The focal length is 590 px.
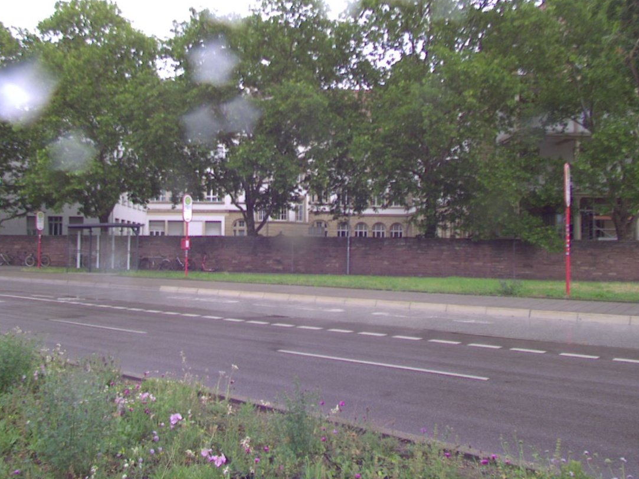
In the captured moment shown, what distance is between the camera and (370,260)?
36.3 m

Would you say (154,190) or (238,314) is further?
(154,190)

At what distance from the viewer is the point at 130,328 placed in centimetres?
1090

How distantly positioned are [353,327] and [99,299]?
10032 millimetres

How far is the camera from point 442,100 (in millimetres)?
29072

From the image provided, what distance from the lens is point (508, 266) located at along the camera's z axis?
3591 centimetres

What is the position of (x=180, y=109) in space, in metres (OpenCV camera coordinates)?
(-7.77, -7.04, 32.00)

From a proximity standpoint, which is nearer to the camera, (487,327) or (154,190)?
(487,327)

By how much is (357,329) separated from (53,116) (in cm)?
3162

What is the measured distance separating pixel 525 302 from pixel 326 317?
17.6 ft

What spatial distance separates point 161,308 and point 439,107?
2008 centimetres

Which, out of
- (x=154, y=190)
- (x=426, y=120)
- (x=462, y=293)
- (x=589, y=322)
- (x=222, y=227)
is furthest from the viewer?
(x=222, y=227)

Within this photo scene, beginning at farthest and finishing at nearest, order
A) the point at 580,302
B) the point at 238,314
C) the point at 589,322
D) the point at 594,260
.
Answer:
the point at 594,260, the point at 580,302, the point at 238,314, the point at 589,322

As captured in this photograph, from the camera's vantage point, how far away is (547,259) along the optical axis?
3582 cm

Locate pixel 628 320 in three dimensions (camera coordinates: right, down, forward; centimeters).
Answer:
(646, 166, 1318)

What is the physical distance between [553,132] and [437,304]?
28963mm

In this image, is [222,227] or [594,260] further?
[222,227]

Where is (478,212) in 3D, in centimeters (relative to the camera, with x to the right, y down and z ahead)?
(873, -147, 3381)

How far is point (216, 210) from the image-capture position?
69089 mm

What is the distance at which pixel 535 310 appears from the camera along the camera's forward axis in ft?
46.5

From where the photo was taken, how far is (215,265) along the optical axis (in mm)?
37469

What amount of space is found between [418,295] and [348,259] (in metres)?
17.9

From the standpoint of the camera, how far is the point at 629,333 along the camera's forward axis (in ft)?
43.2
